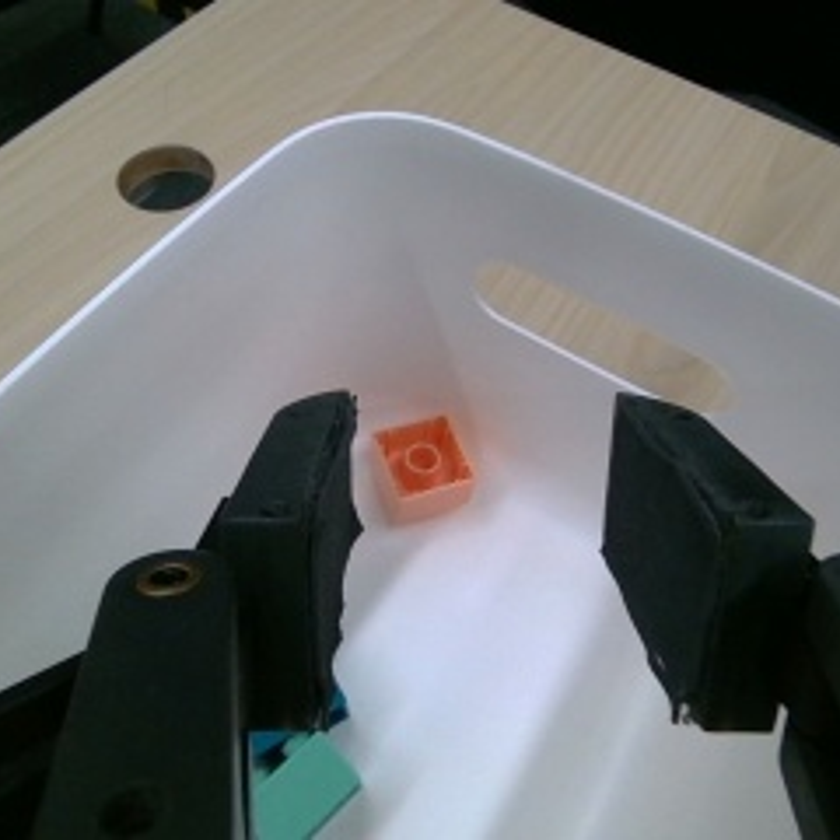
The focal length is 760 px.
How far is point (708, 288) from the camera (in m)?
0.192
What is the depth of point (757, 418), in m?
0.213
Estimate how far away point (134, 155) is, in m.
0.399
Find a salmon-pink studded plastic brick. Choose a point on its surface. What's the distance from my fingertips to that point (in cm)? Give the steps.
Where the fingertips would meet: at (484, 470), depth ≈ 11.4 cm
Salmon-pink studded plastic brick: at (421, 467), depth ≈ 29.1 cm
Forward = object depth - fingertip depth = 29.1 - 11.4 = 17.7 cm
Right of the fingertips ≈ -0.9 cm
Down from the fingertips ≈ 1.1 cm
Straight-line distance = √(forward² + right² + down²) = √(17.7² + (-0.9)² + 1.1²) = 17.8 cm
